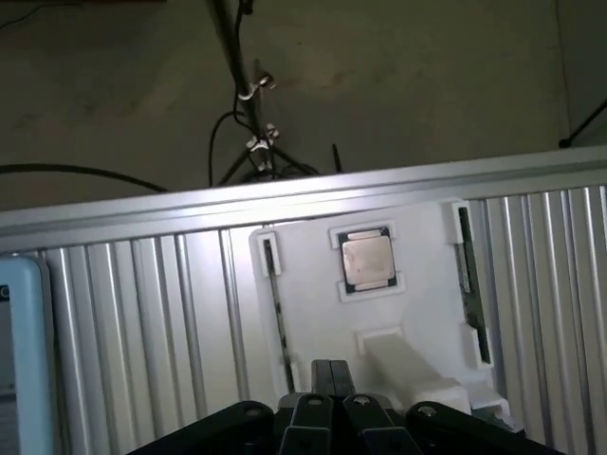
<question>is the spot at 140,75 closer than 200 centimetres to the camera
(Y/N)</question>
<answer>Y</answer>
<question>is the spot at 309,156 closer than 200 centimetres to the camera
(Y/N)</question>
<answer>Y</answer>
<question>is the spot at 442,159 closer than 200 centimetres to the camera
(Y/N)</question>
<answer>Y</answer>
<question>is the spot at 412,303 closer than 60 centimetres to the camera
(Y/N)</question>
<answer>Y</answer>
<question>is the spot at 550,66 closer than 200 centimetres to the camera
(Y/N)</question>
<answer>Y</answer>
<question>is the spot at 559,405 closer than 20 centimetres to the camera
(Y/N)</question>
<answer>N</answer>
